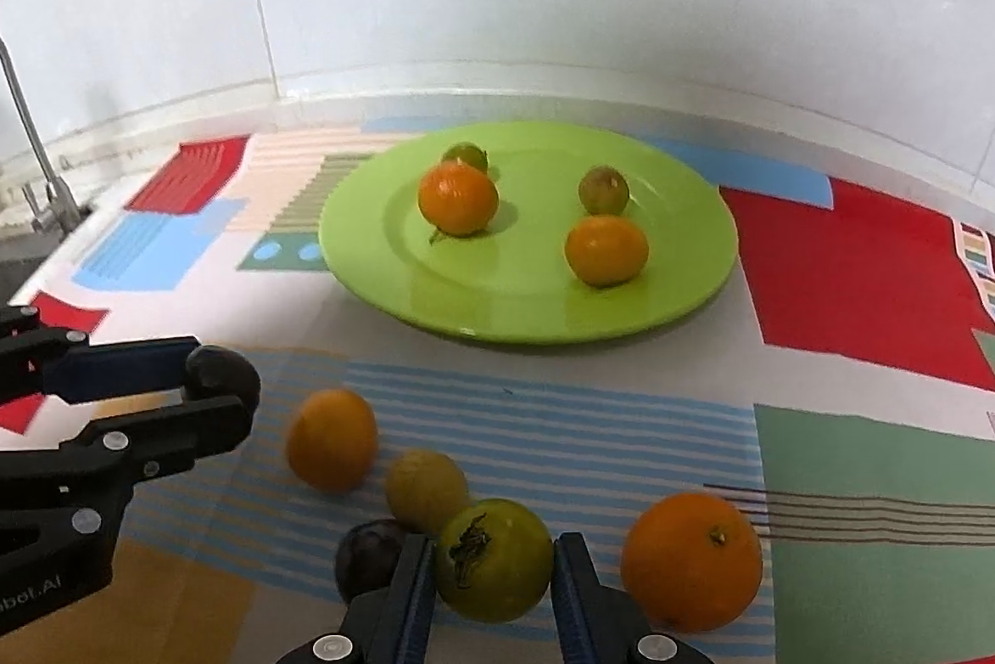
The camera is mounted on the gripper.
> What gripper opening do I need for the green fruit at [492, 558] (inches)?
About 1.0 in
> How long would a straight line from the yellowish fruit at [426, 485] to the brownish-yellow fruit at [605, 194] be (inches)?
About 7.4 in
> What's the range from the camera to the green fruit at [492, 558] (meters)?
About 0.109 m
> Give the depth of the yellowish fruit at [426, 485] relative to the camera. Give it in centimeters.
About 15.1 cm
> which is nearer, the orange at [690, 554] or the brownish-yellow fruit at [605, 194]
The orange
